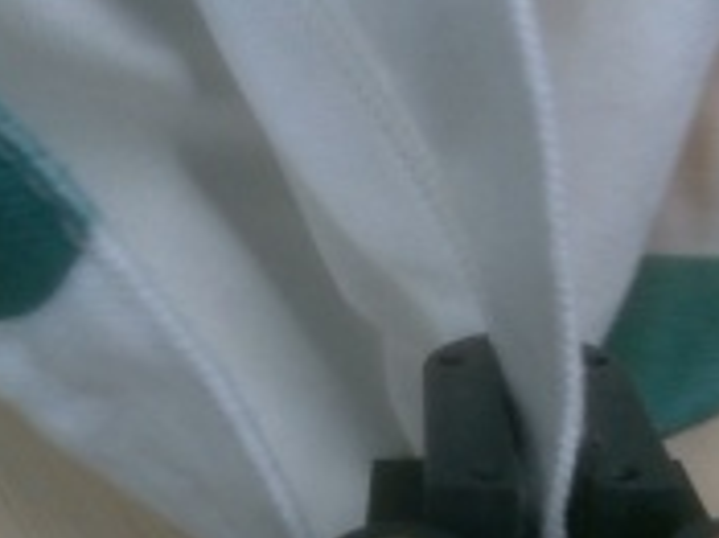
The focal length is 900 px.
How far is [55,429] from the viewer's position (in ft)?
0.419

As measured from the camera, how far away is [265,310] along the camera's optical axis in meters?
0.132

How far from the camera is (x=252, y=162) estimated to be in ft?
0.447

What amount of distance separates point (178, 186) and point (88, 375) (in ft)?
0.101

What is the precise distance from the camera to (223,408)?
118 mm

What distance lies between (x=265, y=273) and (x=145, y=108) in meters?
0.029

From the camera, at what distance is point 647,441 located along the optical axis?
80 mm

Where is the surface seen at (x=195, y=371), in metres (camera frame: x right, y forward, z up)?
(-0.021, 0.118, -0.014)

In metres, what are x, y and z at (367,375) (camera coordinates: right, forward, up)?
(0.001, 0.131, -0.016)

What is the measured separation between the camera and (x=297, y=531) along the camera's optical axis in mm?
118

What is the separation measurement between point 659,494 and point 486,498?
0.015 m

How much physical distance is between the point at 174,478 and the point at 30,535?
3.0cm

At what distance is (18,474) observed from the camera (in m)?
0.137

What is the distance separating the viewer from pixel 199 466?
0.398 ft

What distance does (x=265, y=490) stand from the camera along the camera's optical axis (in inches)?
4.66

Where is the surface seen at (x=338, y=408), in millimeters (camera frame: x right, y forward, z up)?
(-3, 130, -20)

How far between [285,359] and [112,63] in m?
0.049
